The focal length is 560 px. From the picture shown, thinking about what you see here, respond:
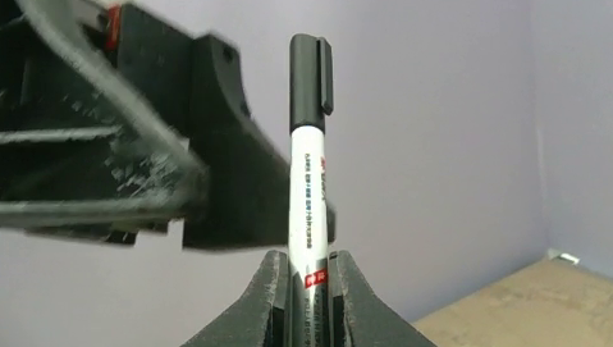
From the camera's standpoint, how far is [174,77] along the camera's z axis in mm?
250

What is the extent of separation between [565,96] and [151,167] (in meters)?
0.79

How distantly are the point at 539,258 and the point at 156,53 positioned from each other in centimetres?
81.9

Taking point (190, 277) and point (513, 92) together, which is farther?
point (513, 92)

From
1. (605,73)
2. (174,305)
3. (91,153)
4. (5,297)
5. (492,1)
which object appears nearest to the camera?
(91,153)

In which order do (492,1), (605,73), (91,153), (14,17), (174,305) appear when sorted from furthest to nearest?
(492,1) → (605,73) → (174,305) → (14,17) → (91,153)

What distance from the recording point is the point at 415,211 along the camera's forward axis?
2.592 feet

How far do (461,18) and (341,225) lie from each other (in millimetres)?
331

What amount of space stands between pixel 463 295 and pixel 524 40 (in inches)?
15.47

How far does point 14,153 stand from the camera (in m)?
0.17

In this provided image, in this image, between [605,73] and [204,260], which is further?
[605,73]

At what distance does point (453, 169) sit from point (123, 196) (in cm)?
71.0

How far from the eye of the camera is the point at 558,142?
835 mm

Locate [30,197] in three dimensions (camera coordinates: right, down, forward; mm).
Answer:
(-81, 7, 164)

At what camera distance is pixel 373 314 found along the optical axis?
100 millimetres

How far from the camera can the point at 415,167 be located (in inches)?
30.67

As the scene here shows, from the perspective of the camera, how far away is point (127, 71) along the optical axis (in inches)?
8.89

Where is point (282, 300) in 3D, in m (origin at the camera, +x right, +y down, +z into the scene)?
(-0.005, 0.026, 0.111)

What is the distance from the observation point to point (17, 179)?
16.9 centimetres

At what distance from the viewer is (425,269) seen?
81.1 cm

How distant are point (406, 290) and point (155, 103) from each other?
0.64 m

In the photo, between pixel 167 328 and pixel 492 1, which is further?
pixel 492 1

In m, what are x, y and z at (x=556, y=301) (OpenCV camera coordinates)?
(0.344, 0.176, 0.748)
